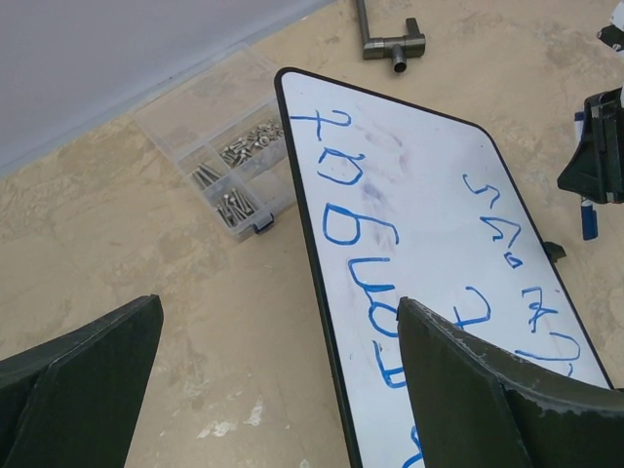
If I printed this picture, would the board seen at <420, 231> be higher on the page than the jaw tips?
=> Yes
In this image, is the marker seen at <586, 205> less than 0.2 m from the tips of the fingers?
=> No
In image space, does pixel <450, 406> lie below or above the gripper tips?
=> Below
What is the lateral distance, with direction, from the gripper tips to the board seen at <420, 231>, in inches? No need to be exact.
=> Right: 4 in
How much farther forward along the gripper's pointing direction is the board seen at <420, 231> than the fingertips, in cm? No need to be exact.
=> 16 cm
